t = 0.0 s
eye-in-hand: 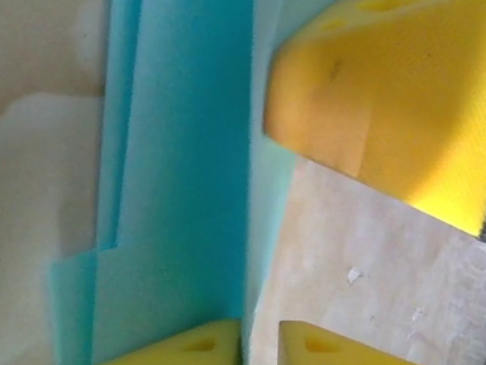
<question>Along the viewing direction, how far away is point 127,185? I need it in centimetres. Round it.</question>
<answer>It's roughly 8 cm from the lens.</answer>
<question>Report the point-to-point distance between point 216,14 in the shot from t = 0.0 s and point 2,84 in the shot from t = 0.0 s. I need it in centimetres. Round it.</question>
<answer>4 cm or so.</answer>
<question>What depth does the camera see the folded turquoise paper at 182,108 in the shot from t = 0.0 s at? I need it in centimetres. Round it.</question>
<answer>It's about 8 cm away.</answer>
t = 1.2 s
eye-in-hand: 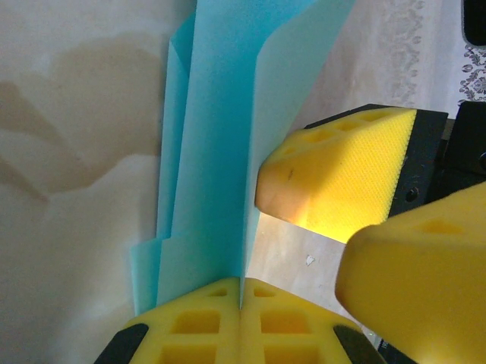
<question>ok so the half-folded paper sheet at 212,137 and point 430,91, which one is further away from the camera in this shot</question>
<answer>Point 430,91, I'd say.</answer>
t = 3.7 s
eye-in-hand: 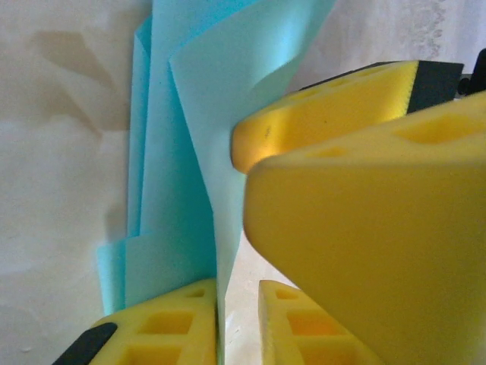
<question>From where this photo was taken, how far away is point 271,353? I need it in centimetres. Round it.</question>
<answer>I'd say 6 cm.</answer>
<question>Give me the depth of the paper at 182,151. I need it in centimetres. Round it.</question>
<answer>I'd say 8 cm.</answer>
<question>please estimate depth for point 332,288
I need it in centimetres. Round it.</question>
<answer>Depth: 4 cm.</answer>
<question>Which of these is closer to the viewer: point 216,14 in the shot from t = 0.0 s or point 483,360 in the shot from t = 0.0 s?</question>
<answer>Looks like point 216,14 in the shot from t = 0.0 s.</answer>
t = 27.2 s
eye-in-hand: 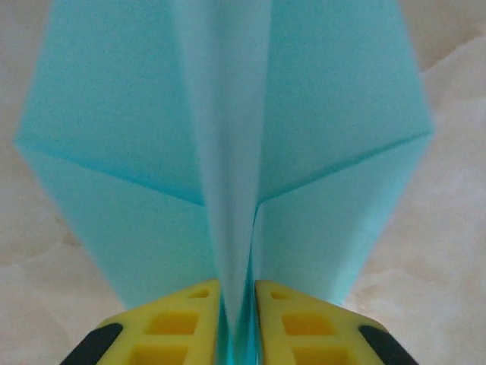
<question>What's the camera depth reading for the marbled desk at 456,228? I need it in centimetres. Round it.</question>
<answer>It's 10 cm away.</answer>
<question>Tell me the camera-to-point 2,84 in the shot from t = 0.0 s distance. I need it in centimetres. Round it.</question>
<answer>Around 6 cm.</answer>
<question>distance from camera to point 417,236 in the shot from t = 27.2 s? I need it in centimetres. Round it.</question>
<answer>I'd say 10 cm.</answer>
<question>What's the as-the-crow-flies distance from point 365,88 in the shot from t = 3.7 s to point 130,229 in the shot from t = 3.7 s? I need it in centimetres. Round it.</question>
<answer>I get 8 cm.</answer>
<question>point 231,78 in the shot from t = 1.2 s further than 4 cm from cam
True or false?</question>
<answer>True.</answer>
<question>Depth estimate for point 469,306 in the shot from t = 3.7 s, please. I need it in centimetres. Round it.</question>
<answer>It's 3 cm away.</answer>
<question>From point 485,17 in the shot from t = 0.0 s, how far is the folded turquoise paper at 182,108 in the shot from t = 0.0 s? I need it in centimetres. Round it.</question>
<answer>My estimate is 5 cm.</answer>
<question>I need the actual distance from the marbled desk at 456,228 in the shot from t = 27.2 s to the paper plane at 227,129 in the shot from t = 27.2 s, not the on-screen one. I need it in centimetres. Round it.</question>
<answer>roughly 8 cm</answer>
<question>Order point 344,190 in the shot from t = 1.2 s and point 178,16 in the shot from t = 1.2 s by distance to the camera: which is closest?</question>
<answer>Should be point 178,16 in the shot from t = 1.2 s.</answer>
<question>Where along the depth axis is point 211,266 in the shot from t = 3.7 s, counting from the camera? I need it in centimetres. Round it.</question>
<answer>Close to 9 cm.</answer>
